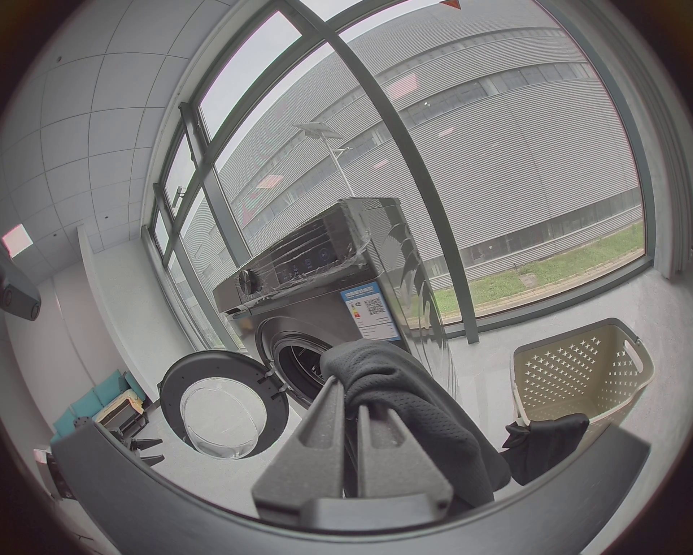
What's the distance to the spot at x=469, y=244 from the camera position? Answer in cm.
about 84.0 cm
What is the depth value of the spot at x=227, y=246? Answer in cm.
about 140.8 cm
How far back from the lens is the spot at x=504, y=241? Answer in cm.
about 76.1 cm
Which of the spot at x=353, y=125 and the spot at x=496, y=414 is at the front, depth-wise?
the spot at x=496, y=414
Under 540 cm from the camera, the spot at x=226, y=341?
yes
how far the spot at x=498, y=362 from the spot at x=226, y=341
Answer in cm.
about 304.7 cm
